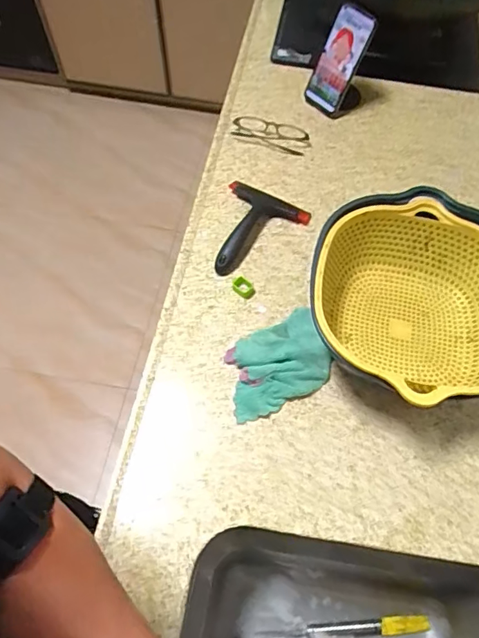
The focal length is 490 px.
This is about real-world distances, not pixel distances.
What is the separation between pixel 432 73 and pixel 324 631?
970mm

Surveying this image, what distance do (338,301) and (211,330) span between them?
0.587 ft

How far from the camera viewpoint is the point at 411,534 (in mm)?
542

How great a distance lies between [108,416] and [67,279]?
0.574 metres

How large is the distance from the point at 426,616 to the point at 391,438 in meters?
0.297

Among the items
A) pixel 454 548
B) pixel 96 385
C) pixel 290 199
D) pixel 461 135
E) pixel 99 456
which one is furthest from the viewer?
pixel 96 385

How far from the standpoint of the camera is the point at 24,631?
31.1 cm

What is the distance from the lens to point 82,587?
0.317 m

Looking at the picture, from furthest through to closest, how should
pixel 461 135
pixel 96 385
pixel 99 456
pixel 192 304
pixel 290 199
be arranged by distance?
pixel 96 385, pixel 99 456, pixel 461 135, pixel 290 199, pixel 192 304

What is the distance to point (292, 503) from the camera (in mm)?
558

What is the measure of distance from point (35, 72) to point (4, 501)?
6.986ft

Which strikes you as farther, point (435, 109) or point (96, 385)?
point (96, 385)

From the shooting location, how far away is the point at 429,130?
86.2cm

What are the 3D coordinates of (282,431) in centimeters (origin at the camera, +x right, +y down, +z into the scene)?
(5.4, 14.1, 60.2)

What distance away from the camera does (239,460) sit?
586mm

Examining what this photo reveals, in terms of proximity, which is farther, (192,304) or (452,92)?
(452,92)

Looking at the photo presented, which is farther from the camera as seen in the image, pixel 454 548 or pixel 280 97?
pixel 280 97

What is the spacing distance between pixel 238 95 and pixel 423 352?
0.579m

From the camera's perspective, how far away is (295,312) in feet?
2.221

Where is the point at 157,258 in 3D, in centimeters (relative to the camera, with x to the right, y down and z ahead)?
(-26.9, -19.8, 164.1)

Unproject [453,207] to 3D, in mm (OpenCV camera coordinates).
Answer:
(289, -150, 646)

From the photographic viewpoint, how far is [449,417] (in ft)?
2.000

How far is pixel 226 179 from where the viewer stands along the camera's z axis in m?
0.808
